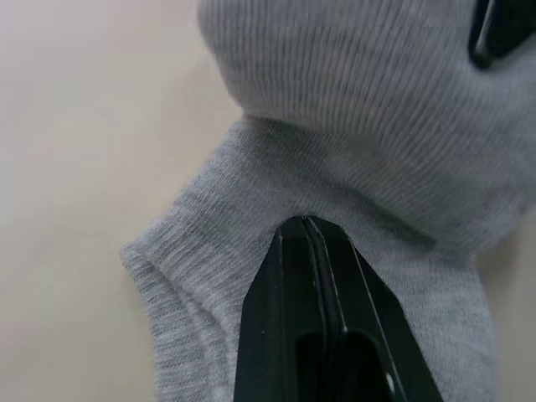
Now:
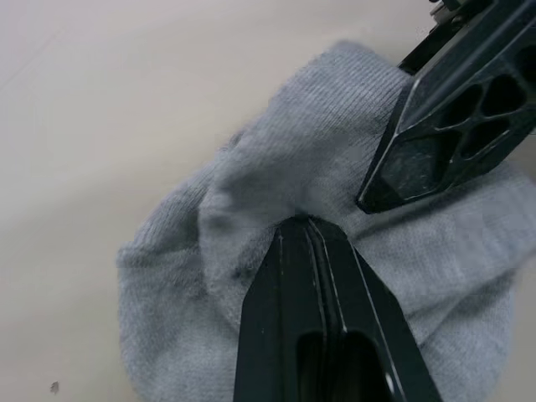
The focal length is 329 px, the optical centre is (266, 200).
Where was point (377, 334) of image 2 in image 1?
on the gripper
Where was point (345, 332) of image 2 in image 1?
on the gripper
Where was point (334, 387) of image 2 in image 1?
on the gripper
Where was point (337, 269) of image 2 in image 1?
on the gripper
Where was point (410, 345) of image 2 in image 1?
on the gripper
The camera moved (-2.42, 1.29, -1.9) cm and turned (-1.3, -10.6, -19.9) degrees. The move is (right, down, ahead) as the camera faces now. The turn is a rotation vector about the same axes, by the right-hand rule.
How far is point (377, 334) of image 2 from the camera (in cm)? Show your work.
Match in image 1: it moves with the camera, so can't triangulate
Estimated depth ≈ 5.6 cm
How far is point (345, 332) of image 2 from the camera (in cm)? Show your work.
Match in image 1: it moves with the camera, so can't triangulate
Estimated depth ≈ 5.6 cm
